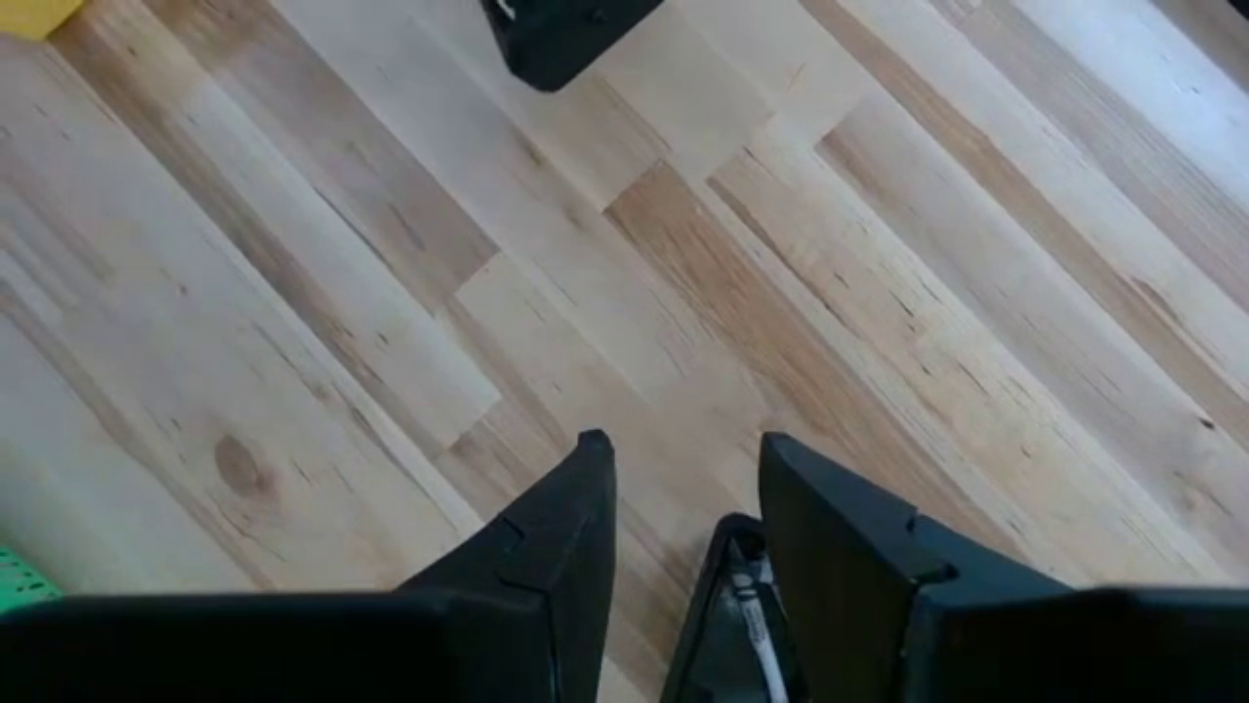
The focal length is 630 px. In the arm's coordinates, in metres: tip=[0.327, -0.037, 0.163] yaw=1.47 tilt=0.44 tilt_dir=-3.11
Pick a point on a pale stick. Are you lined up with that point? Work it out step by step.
Pale stick: pixel (760, 633)
Going straight down, the gripper lands at: (685, 423)
Error right in the picture ≈ 0.031 m
Error up in the picture ≈ -0.089 m
Picture right, in the arm's axes = (cos(yaw), sin(yaw)) = (cos(1.47), sin(1.47)) = (0.101, 0.995)
Picture up, in the arm's axes = (-sin(yaw), cos(yaw)) = (-0.995, 0.101)
Move = error right × picture right + error up × picture up = 0.031 × (0.101, 0.995) + (-0.089) × (-0.995, 0.101) = (0.092, 0.022) m
New position = tip + move = (0.327, -0.037) + (0.092, 0.022) = (0.419, -0.015) m
Distance to move = √(0.092² + 0.022²) = 0.095 m
Lined up (within 0.02 m)? 0.095 ≥ 0.02, so no
